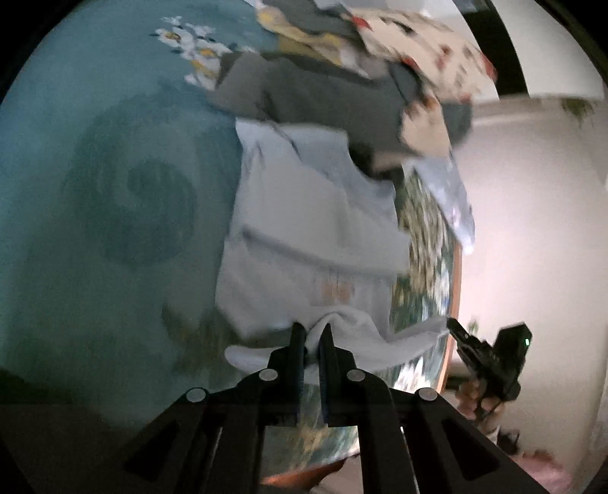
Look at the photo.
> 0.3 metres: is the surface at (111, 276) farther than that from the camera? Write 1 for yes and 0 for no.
0
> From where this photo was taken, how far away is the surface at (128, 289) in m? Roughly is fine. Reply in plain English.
Somewhere near 0.15 metres.
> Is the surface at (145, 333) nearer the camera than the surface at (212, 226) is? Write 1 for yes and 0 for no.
1
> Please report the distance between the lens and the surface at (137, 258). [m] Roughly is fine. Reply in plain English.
Approximately 0.16 metres.
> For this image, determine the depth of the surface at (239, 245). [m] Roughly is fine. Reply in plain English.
Close to 0.22 metres.
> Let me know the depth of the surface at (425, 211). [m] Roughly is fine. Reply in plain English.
It's 0.60 metres away.
